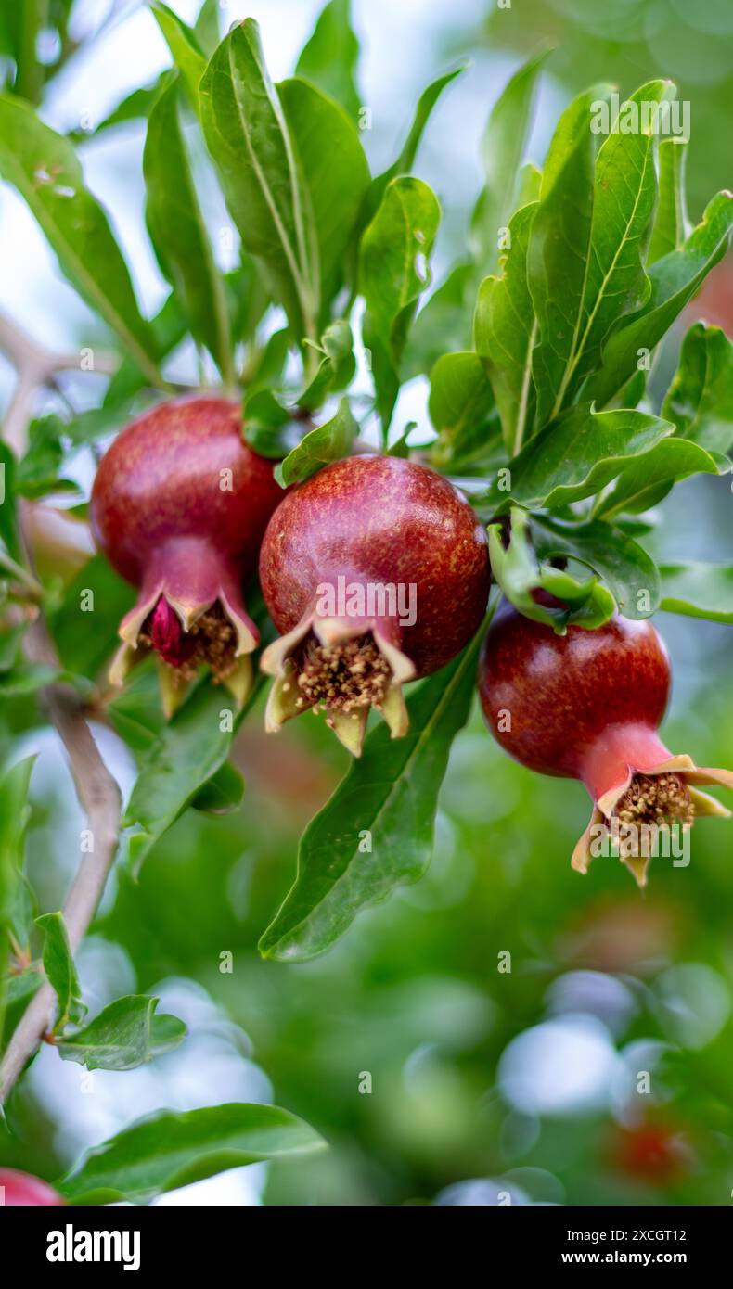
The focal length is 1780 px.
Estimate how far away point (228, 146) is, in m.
0.355
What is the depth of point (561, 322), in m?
0.340
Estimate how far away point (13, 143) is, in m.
0.390
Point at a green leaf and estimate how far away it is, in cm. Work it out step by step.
Location: (563, 251)
Endpoints: (542, 425), (581, 95)
Size in the image = sqrt((581 - 542)^2 + (425 - 95)^2) = 332 px
Actual size ≈ 6.2 cm
Distance = focal length * actual size / size in the image = 1780 * 6.2 / 332 = 33.2 cm
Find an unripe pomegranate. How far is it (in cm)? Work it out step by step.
Location: (186, 538)
Endpoints: (173, 706), (181, 399)
Size in the image = sqrt((181 - 173)^2 + (706 - 399)^2) = 307 px
Actual size ≈ 6.3 cm
Distance = focal length * actual size / size in the image = 1780 * 6.3 / 307 = 36.5 cm
